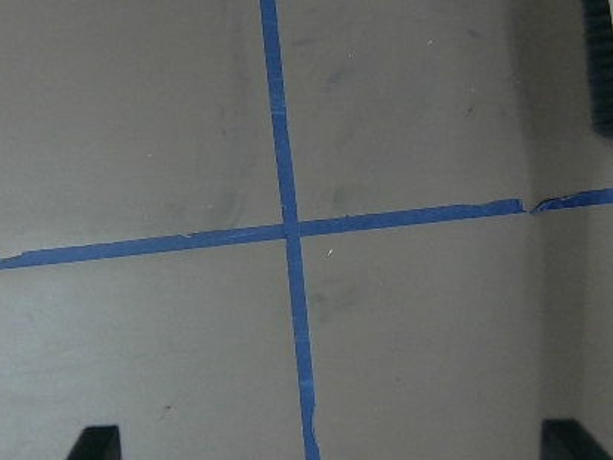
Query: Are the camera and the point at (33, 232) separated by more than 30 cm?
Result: yep
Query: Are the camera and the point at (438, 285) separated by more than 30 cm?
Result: yep
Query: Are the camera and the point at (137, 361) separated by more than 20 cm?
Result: yep
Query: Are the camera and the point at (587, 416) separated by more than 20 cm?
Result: yep
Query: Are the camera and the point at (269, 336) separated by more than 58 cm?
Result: nope
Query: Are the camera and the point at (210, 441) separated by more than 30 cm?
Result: yep
